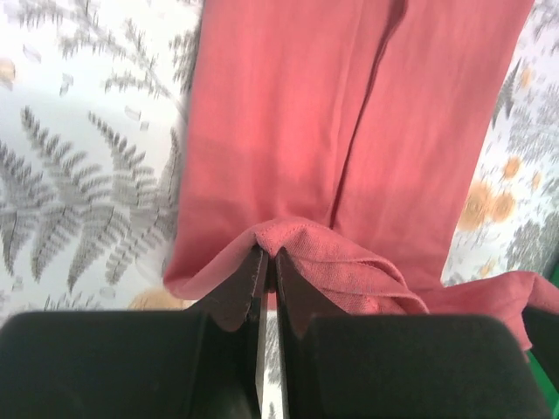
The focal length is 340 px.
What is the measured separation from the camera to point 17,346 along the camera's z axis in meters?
0.03

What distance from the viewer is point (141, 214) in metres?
0.20

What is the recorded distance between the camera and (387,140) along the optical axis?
256 mm

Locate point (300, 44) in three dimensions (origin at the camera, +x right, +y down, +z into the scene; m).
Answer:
(0.017, -0.105, 0.212)

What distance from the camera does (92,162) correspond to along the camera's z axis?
18.7 cm

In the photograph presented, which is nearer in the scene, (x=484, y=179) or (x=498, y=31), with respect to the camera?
(x=498, y=31)

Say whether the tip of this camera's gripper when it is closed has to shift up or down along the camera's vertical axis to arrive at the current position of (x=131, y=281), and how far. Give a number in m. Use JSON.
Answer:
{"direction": "down", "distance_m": 0.025}

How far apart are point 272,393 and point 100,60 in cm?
26.5

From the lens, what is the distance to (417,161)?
272 millimetres

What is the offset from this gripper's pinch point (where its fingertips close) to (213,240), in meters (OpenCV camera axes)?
(-0.035, -0.001, 0.063)

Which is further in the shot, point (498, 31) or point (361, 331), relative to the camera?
point (498, 31)

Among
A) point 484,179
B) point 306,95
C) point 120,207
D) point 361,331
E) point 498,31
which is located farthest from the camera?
point 484,179

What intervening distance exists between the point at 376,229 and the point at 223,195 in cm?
12.9

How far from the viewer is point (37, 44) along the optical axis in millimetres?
165

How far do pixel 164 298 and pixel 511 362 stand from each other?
0.714 feet

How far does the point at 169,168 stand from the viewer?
20.4 cm

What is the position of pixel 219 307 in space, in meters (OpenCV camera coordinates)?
(-0.013, 0.023, 0.082)

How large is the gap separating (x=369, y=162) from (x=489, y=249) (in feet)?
0.62

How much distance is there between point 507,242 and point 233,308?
0.37 metres

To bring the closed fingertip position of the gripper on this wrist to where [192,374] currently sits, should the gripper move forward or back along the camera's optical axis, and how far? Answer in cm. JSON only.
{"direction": "back", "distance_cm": 10.9}

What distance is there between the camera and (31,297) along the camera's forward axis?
0.631 ft

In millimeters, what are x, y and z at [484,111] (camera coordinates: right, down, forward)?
(178, -85, 284)

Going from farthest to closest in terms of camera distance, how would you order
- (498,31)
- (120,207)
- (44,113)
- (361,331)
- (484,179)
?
(484,179), (498,31), (120,207), (44,113), (361,331)

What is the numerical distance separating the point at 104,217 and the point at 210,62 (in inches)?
4.21

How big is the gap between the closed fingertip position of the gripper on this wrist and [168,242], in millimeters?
91

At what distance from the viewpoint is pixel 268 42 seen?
0.665 feet

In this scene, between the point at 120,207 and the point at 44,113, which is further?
the point at 120,207
